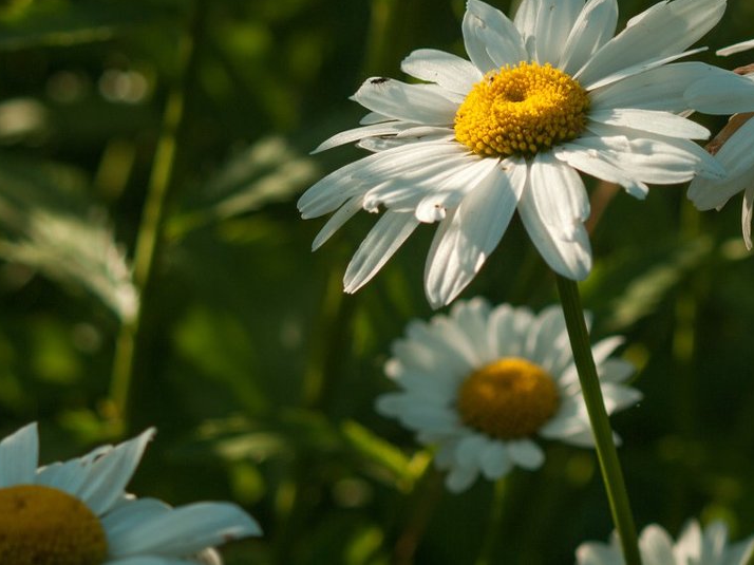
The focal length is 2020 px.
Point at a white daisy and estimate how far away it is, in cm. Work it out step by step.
Pixel: (522, 132)
Edges: (317, 242), (723, 10)
Apparent span = √((723 - 317)² + (242 - 10)²) = 468 px
Actual span ≈ 5.6 cm
Distance = focal length · actual span / apparent span = 2020 · 5.6 / 468 = 24.2 cm
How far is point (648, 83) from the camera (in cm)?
24.6
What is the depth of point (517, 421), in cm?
28.9
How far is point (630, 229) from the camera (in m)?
0.395
